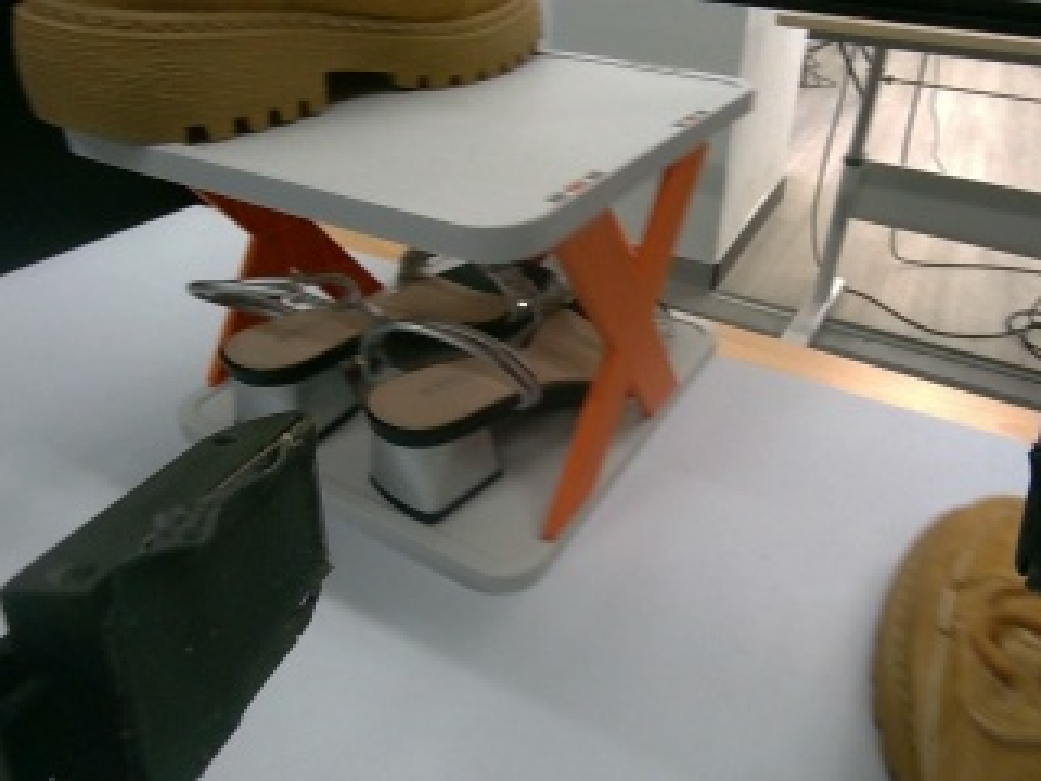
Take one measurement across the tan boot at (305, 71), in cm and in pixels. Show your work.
Physical span ≈ 21.4 cm
Edge pixels: (21, 71), (499, 71)
Apparent span = 499 - 21 = 478 px
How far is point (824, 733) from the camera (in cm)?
27.1
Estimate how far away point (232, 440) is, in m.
0.077
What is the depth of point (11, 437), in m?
0.388
